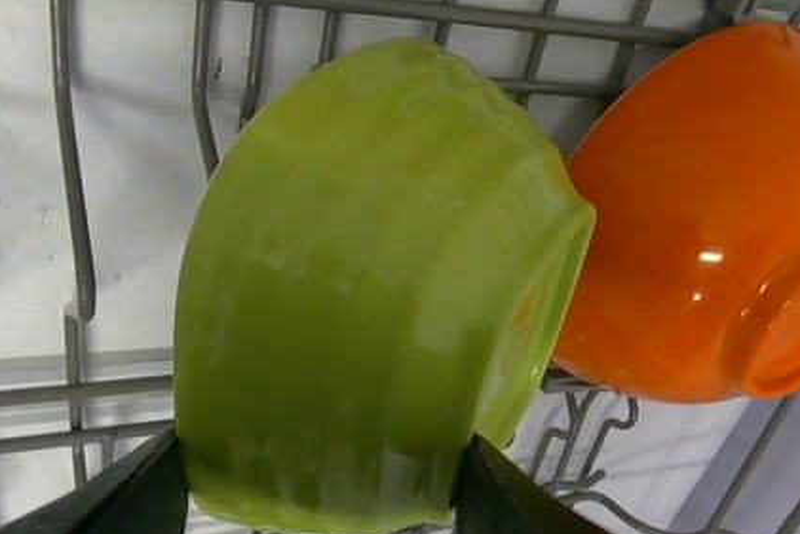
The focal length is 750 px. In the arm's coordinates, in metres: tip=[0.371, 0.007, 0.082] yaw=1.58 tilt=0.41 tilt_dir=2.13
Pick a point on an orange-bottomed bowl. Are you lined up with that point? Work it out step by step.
Orange-bottomed bowl: at (730, 227)
Going straight down, the gripper lands at: (317, 450)
Offset right in the image ≈ 0.111 m
Offset up in the image ≈ 0.021 m
Image right, in the arm's axes = (cos(yaw), sin(yaw)) = (cos(1.58), sin(1.58)) = (-0.009, 1.000)
Image up, in the arm's axes = (-sin(yaw), cos(yaw)) = (-1.000, -0.009)
Move = offset right × image right + offset up × image up = 0.111 × (-0.009, 1.000) + 0.021 × (-1.000, -0.009) = (-0.022, 0.111) m
New position = tip + move = (0.371, 0.007) + (-0.022, 0.111) = (0.349, 0.118) m
Distance to move = √((-0.022)² + 0.111²) = 0.113 m
Lined up (within 0.02 m)? 0.113 ≥ 0.02, so no
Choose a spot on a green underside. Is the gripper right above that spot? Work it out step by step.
Green underside: at (367, 287)
Going straight down, the gripper lands at: (317, 450)
Offset right in the image ≈ 0.006 m
Offset up in the image ≈ 0.043 m
Image right, in the arm's axes = (cos(yaw), sin(yaw)) = (cos(1.58), sin(1.58)) = (-0.009, 1.000)
Image up, in the arm's axes = (-sin(yaw), cos(yaw)) = (-1.000, -0.009)
Move = offset right × image right + offset up × image up = 0.006 × (-0.009, 1.000) + 0.043 × (-1.000, -0.009) = (-0.043, 0.006) m
New position = tip + move = (0.371, 0.007) + (-0.043, 0.006) = (0.328, 0.013) m
Distance to move = √((-0.043)² + 0.006²) = 0.043 m
Lined up (within 0.02 m)? 0.043 ≥ 0.02, so no
